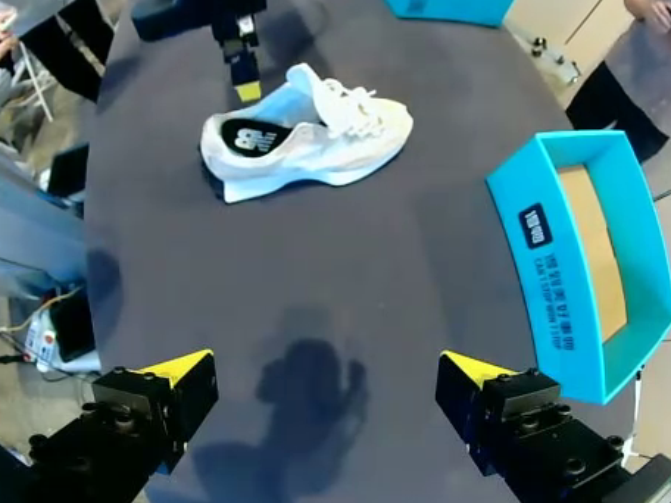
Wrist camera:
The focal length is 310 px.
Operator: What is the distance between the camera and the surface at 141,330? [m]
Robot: 0.357m
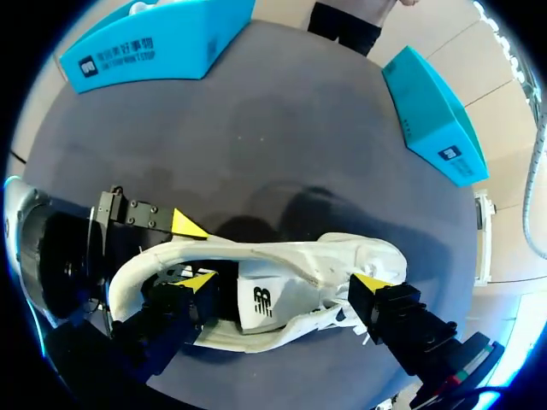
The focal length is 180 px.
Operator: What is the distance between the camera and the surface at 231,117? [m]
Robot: 0.206m
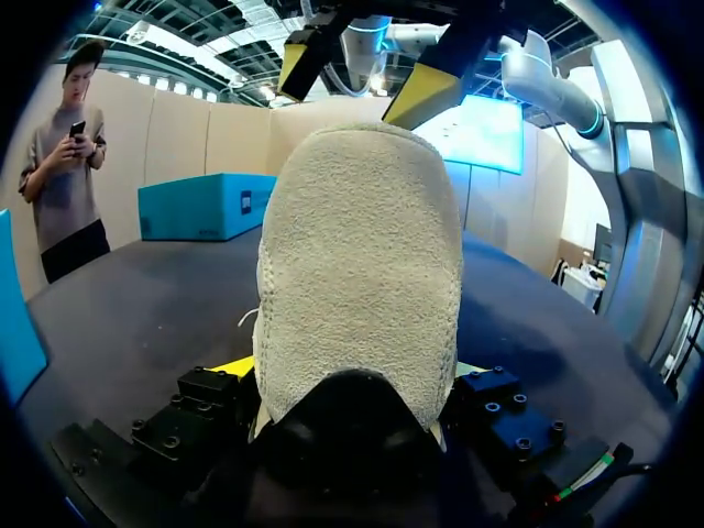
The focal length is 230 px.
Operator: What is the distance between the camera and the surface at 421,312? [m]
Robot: 0.071m
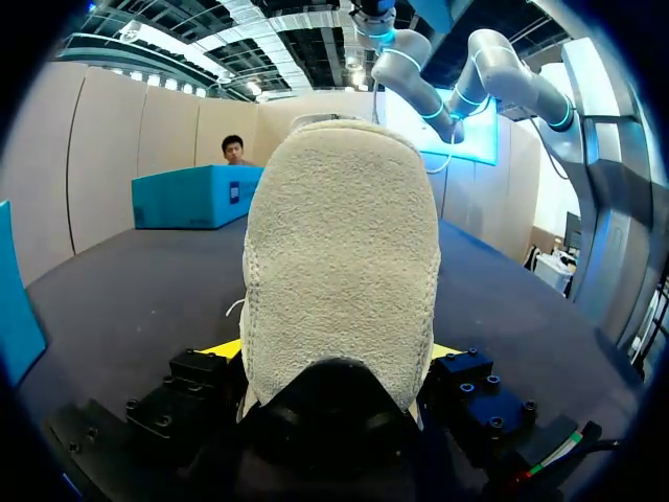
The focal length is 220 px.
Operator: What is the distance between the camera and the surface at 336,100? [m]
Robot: 2.010m
